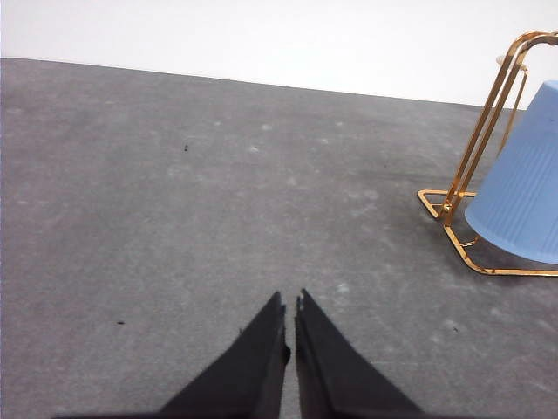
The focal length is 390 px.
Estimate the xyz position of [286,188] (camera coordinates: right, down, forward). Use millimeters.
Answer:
(-4, -21, 407)

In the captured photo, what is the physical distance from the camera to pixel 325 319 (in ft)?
0.338

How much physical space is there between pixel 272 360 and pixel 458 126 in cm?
64.1

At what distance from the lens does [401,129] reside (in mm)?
596

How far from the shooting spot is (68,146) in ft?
1.386

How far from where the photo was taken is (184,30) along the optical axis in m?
0.647

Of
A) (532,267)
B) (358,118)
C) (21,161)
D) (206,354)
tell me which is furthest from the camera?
(358,118)

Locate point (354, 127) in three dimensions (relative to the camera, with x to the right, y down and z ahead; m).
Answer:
(0.094, -0.119, 0.579)

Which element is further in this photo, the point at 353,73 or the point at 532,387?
the point at 353,73

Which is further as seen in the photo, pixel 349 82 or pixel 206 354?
pixel 349 82

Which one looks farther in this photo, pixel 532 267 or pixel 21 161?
pixel 21 161

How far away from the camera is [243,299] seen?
273mm

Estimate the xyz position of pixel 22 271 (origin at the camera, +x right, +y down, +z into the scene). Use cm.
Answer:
(-18.2, 4.2, 27.0)

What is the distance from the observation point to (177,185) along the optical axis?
15.17 inches

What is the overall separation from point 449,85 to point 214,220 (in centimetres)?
57.3

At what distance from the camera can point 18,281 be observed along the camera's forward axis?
262 millimetres

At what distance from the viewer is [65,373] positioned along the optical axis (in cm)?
21.4

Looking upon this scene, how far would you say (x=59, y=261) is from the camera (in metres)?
0.282

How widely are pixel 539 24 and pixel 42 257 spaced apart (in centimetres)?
79.7

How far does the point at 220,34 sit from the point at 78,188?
1.328ft

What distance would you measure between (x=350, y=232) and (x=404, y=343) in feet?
0.393

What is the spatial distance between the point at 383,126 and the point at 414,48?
0.189m

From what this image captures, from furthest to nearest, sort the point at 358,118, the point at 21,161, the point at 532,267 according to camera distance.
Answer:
the point at 358,118 → the point at 21,161 → the point at 532,267
